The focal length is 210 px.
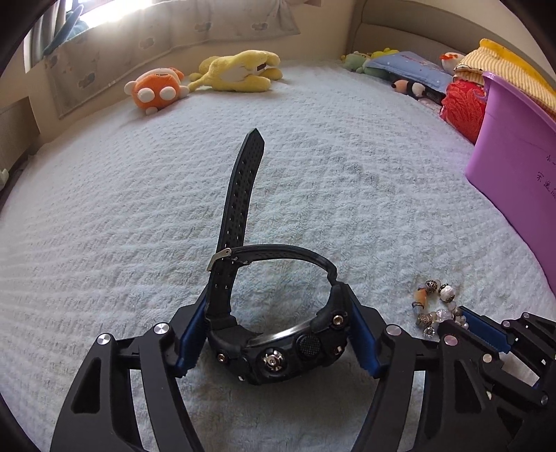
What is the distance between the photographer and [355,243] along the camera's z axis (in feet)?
0.50

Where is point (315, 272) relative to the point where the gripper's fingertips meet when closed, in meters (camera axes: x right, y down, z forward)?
(0.024, -0.009, 0.005)

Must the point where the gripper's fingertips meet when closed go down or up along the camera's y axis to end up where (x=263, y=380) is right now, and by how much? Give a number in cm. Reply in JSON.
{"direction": "down", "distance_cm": 2.1}

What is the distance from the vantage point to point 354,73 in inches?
29.52

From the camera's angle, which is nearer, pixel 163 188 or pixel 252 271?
pixel 252 271

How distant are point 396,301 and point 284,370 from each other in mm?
94

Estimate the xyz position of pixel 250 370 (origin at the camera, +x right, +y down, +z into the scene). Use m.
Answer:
(-0.011, 0.051, 0.067)

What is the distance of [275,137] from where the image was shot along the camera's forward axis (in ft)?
0.81

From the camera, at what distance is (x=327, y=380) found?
0.304 feet

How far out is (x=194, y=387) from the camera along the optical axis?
0.282ft

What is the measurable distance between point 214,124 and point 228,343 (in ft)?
0.96

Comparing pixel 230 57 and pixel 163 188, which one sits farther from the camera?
pixel 230 57

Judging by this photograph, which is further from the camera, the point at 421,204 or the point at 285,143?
the point at 285,143

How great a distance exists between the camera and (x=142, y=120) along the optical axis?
31.9 cm

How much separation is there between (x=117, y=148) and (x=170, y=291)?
0.927 ft

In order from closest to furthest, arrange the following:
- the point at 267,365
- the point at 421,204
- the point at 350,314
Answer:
the point at 267,365 → the point at 350,314 → the point at 421,204

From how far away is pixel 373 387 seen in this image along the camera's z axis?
0.09 m

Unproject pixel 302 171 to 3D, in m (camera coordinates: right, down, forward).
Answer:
(0.023, -0.060, 0.205)

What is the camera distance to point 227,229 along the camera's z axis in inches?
4.13

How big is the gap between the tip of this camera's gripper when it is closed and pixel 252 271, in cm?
2.0

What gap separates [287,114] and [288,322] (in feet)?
1.01

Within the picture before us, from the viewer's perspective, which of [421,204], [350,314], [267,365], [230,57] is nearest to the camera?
[267,365]

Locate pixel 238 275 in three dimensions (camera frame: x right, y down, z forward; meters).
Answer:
(-0.025, 0.027, 0.132)

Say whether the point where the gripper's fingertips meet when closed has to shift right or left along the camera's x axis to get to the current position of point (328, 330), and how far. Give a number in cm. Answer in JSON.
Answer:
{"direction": "right", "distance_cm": 1.9}

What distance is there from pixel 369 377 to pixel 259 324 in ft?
0.24

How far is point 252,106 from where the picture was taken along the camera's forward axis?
329 millimetres

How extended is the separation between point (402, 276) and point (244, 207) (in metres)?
0.12
